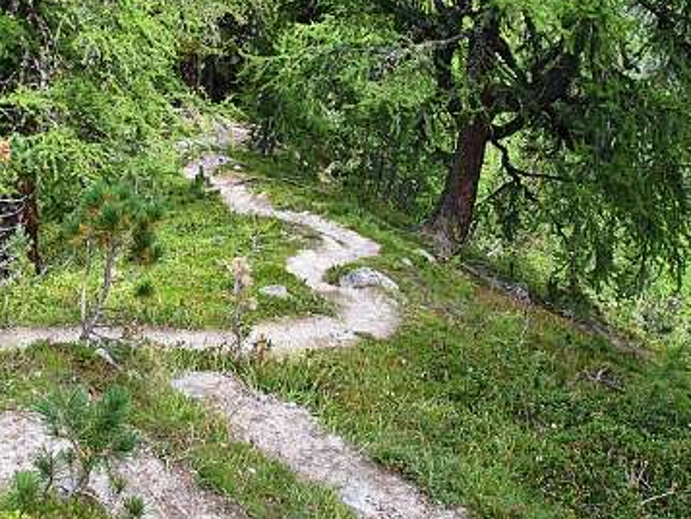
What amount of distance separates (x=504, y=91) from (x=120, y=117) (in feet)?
20.8

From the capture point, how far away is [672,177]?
15131 mm

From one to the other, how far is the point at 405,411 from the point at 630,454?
2.41 metres

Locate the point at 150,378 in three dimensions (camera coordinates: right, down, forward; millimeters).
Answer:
(-2121, 1281, 10296)

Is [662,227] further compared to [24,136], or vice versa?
[662,227]

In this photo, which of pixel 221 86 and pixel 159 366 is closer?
pixel 159 366

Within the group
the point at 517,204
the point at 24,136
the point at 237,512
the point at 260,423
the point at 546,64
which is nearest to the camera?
the point at 237,512

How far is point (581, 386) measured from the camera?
12961 mm

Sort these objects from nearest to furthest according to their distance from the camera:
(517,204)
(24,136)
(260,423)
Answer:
(260,423)
(24,136)
(517,204)

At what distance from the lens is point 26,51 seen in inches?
513

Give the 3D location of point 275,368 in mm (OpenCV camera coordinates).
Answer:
(-866, 1314, 11725)

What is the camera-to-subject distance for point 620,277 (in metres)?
16.1

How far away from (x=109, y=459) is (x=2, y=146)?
584 cm

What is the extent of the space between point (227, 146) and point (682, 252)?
13.5 meters

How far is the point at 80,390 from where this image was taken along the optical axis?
22.4ft

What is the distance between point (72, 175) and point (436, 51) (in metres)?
6.40

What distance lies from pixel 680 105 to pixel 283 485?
887 centimetres

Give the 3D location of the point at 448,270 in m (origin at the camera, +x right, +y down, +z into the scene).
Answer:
(1.79, 0.16, 17.55)

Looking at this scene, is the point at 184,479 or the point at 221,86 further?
the point at 221,86

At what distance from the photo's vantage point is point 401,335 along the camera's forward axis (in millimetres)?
13950

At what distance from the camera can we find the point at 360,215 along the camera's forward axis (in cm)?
1937

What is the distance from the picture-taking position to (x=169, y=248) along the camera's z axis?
16.3 meters

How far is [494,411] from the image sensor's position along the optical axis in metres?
11.7
